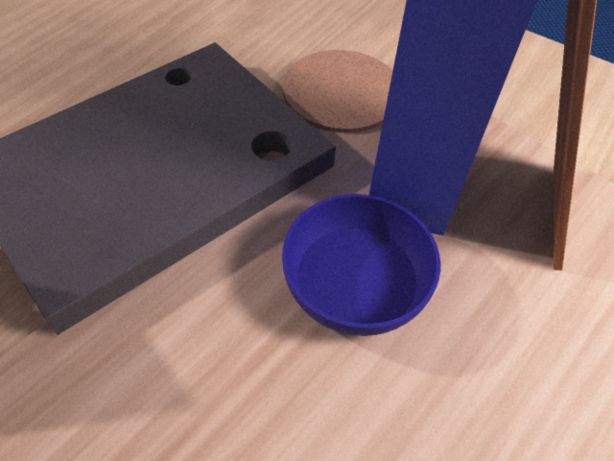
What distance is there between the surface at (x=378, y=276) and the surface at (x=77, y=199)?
18.2 cm
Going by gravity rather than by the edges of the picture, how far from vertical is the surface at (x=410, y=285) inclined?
90°
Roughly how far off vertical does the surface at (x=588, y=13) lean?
0°
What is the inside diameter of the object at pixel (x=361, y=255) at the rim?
8.2 cm
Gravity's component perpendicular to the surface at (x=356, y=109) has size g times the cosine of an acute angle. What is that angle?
0°
